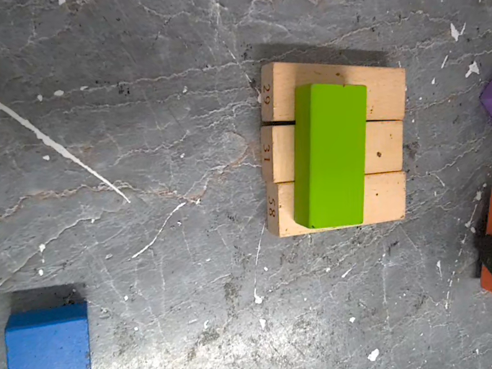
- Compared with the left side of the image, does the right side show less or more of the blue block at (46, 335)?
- less
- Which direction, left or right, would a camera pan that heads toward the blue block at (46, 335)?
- left
